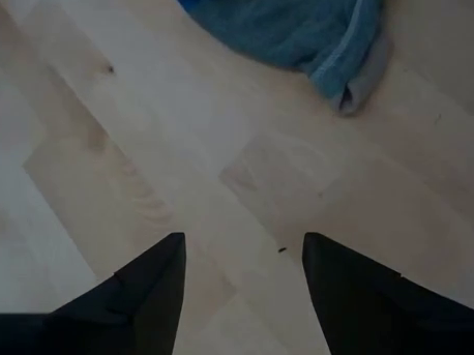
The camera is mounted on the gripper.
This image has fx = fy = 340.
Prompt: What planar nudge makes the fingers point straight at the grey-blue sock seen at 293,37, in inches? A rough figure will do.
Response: That's 2 inches to the right and 3 inches up.

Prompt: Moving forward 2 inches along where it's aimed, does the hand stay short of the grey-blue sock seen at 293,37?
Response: yes

